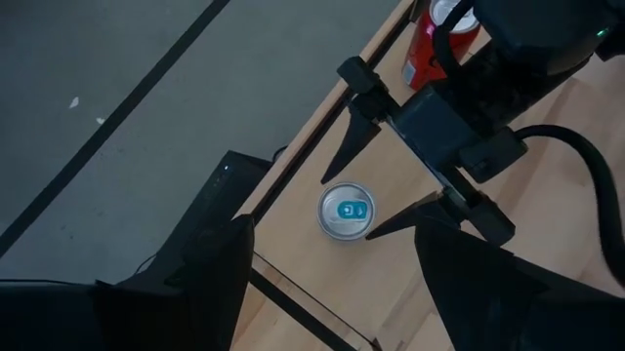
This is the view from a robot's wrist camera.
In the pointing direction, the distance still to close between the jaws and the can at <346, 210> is 15.3 cm.
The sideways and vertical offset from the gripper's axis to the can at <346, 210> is 1.7 cm to the right and 6.4 cm down.
